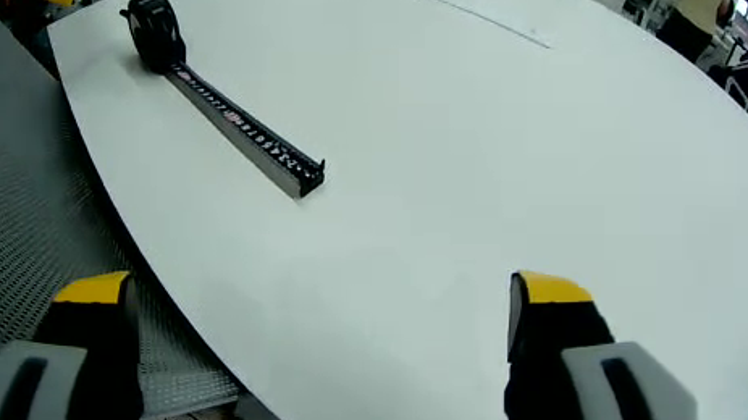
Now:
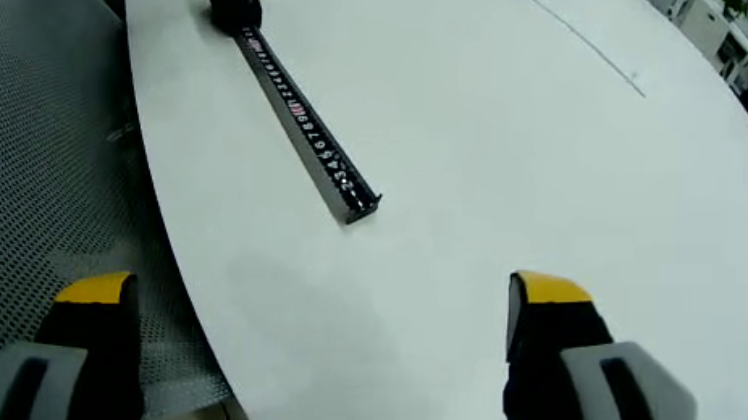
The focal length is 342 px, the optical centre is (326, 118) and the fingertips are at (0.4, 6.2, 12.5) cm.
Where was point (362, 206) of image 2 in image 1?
[310, 176]
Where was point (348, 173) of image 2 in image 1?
[290, 154]
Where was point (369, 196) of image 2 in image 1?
[313, 166]
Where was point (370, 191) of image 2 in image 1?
[313, 162]
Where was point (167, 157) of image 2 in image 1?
[121, 179]
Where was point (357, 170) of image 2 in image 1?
[298, 149]
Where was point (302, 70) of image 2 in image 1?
[231, 88]
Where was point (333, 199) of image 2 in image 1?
[283, 180]
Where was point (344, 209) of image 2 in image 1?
[296, 185]
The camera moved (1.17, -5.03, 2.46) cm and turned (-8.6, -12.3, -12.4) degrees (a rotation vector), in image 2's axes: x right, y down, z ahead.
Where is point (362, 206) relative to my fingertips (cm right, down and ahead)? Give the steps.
Same point in image 1: (310, 176)
Lens distortion: small
With the camera's turn undone = (310, 176) rotated by (8.6, 12.3, 12.4) degrees = (377, 128)
Shift in y = 128 - 206 = -78 px
Pixels from centre = 128 - 118 = 10 px
Depth = (focal length * move down - pixels from centre * move ahead) / shift = (342 * (-5.03) - 10 * 2.46) / (-78) = (-1720.26 - 24.6) / (-78) = -1744.86 / (-78) = 22.4 cm
Right of the camera ≈ 2.4 cm
Down from the camera ≈ 6.0 cm
Offset = (right, down, depth) - fingertips = (2.4, 6.0, 22.4) - (0.4, 6.2, 12.5) = (2.0, -0.2, 9.9) cm
Between the fingers? no
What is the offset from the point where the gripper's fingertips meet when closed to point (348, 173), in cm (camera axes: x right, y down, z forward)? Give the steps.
Same point in image 1: (290, 154)
Lens distortion: small
With the camera's turn undone = (290, 154) rotated by (8.6, 12.3, 12.4) degrees = (362, 102)
Shift in y = 102 - 173 = -71 px
Pixels from centre = 102 - 118 = -16 px
Depth = (focal length * move down - pixels from centre * move ahead) / shift = (342 * (-5.03) - (-16) * 2.46) / (-71) = (-1720.26 - (-39.36)) / (-71) = -1680.9 / (-71) = 23.7 cm
Right of the camera = (x - centre x) * depth / focal length = (348 - 326) * 23.7 / 342 = 1.5 cm
Down from the camera = (y - centre y) * depth / focal length = (173 - 118) * 23.7 / 342 = 3.8 cm
Offset = (right, down, depth) - fingertips = (1.5, 3.8, 23.7) - (0.4, 6.2, 12.5) = (1.1, -2.4, 11.2) cm
Between the fingers? no
